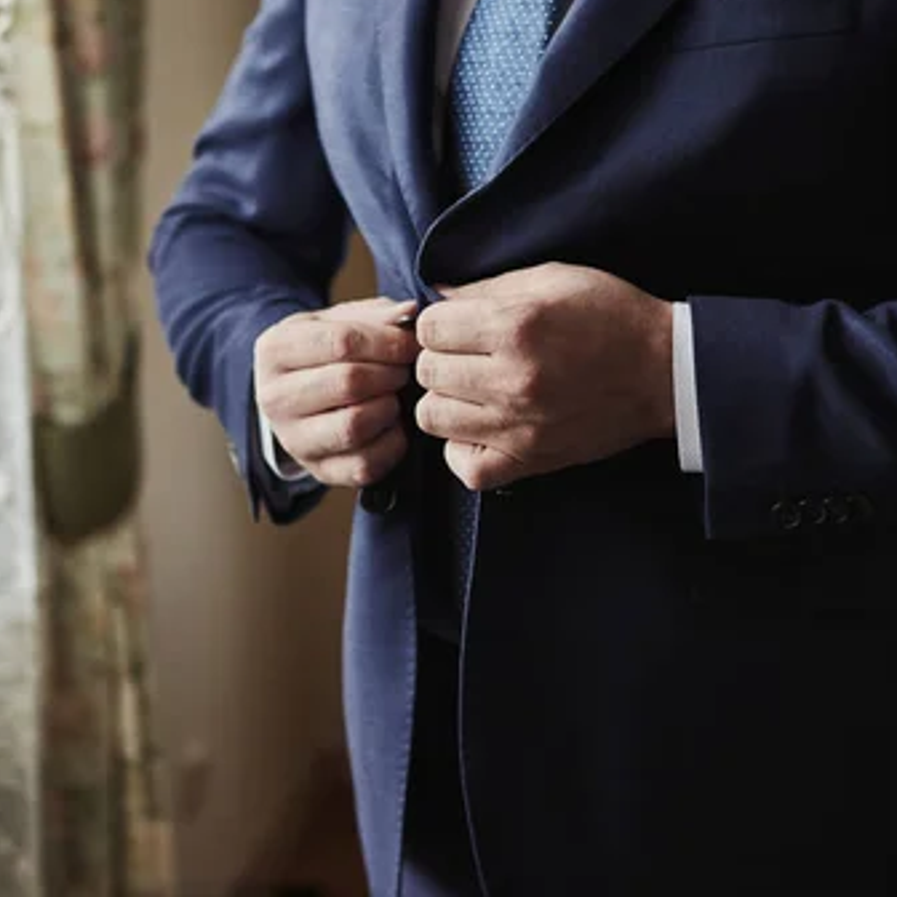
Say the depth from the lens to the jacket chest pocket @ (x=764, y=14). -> 117.7 cm from the camera.
